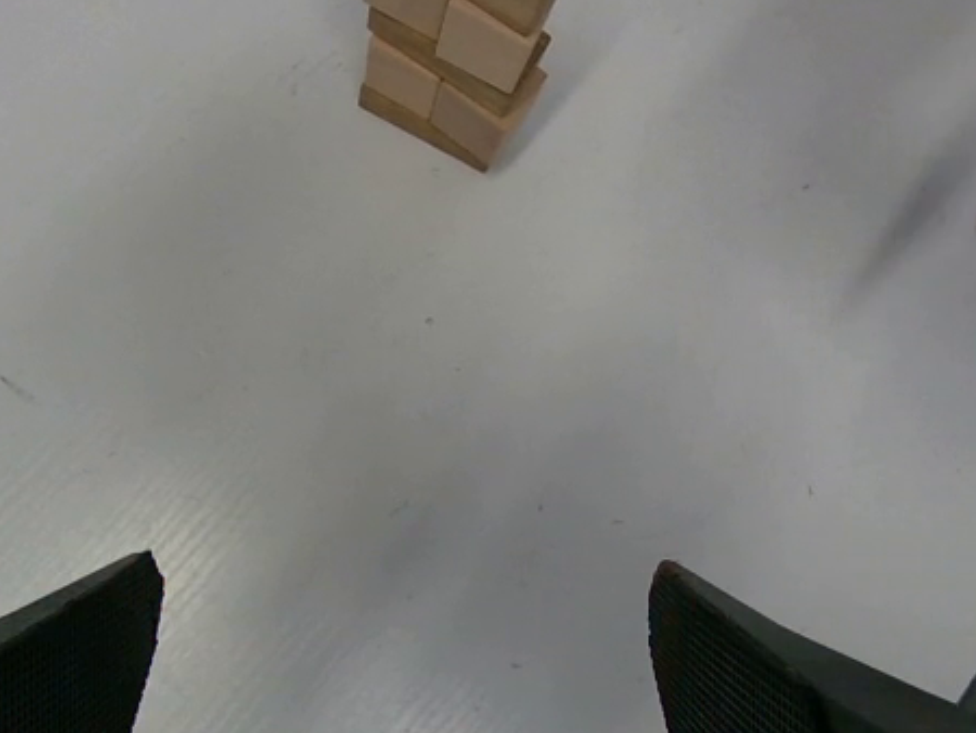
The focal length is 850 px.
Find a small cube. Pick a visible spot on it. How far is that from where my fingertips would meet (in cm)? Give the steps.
Where the fingertips would meet: at (399, 575), depth ≈ 14.9 cm
Small cube: at (476, 44), depth ≈ 27.7 cm
Forward = object depth - fingertip depth = 27.7 - 14.9 = 12.8 cm
Right of the fingertips ≈ 2.0 cm
Down from the fingertips ≈ -15.9 cm
Total distance = √(forward² + right² + down²) = √(12.8² + 2.0² + (-15.9)²) = 20.5 cm
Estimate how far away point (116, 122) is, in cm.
33.4
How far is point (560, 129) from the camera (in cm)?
36.3
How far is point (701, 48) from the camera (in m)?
0.377
